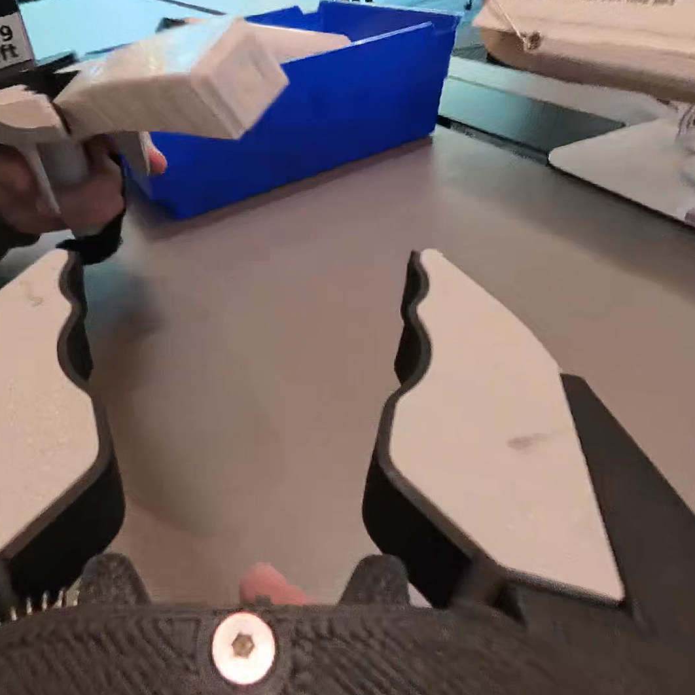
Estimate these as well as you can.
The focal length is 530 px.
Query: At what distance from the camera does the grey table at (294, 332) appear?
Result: Close to 29.9 cm.
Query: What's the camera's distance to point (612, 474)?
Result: It's about 8.2 cm away.
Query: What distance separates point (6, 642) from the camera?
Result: Point (6, 642) sits about 4.9 cm away.
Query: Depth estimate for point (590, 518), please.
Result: Somewhere near 7.6 cm.
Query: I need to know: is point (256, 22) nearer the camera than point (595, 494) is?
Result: No.
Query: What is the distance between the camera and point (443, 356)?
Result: Maybe 9.7 cm.
